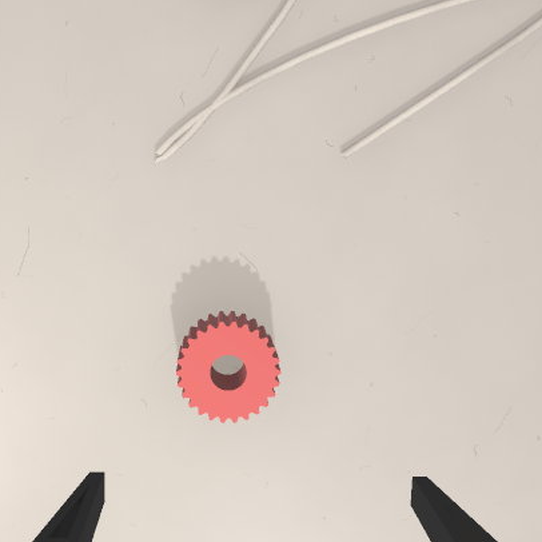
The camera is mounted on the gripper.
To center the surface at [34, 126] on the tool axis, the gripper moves 3.3 inches left and 3.4 inches up.
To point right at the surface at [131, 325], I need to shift 1.8 inches left and 0.1 inches up.
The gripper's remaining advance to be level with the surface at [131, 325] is 5.6 inches.
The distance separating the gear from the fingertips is 4.9 inches.
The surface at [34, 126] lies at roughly 11.1 inches from the camera.
